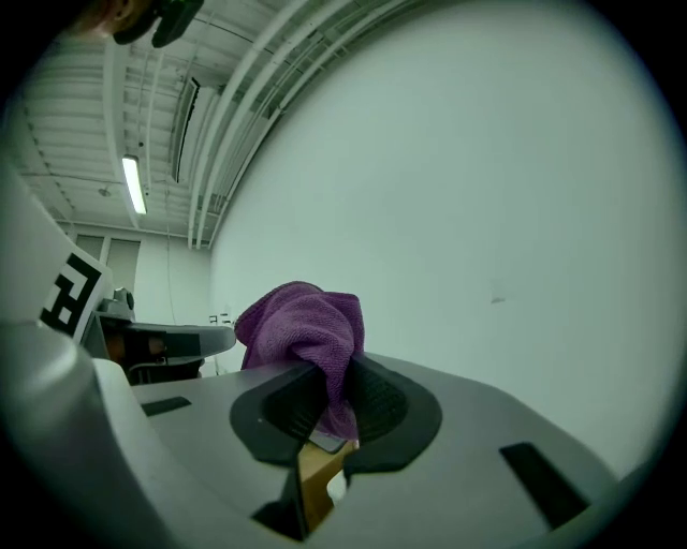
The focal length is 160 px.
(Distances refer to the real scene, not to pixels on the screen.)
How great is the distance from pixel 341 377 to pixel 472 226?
36.9cm

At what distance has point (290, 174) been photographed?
0.804 metres

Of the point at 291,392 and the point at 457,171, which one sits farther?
the point at 457,171

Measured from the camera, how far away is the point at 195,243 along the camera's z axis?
2682 mm

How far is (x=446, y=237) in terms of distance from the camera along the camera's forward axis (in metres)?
0.316

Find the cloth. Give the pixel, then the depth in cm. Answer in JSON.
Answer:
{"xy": [302, 327], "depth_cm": 9.2}

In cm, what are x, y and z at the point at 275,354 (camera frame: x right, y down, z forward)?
(-4.1, 5.0, 8.8)

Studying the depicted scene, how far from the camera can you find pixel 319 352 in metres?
0.088

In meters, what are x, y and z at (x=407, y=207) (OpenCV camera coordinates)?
(0.164, -0.164, 0.378)

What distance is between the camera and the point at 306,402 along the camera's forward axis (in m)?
0.074

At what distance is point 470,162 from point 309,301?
17.76 inches

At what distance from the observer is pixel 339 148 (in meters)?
0.556

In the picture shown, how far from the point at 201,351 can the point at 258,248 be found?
1.008m

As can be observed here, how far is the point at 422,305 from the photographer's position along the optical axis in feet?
1.120

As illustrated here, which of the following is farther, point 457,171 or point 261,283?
point 261,283

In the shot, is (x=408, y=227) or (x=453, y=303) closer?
(x=453, y=303)

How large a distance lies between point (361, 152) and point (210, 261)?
11.813 ft

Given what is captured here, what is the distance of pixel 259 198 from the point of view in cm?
109.2
